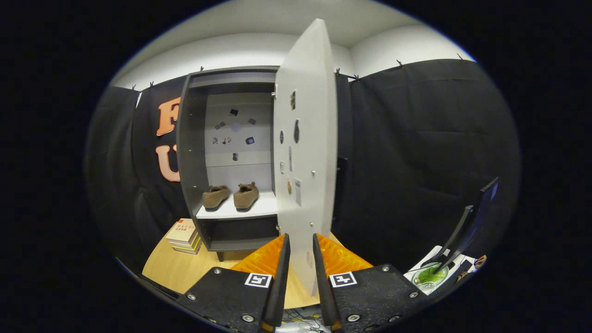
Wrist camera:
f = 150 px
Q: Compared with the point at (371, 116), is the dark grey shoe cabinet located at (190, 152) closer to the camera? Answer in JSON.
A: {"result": true}
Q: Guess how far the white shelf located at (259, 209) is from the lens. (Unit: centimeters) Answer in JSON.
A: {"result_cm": 55}
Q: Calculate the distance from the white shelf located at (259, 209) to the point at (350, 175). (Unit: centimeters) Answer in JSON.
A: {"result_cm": 80}
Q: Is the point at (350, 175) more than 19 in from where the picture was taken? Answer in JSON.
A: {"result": true}
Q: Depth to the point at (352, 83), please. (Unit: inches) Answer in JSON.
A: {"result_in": 38}
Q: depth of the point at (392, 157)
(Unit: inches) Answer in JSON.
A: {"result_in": 35}
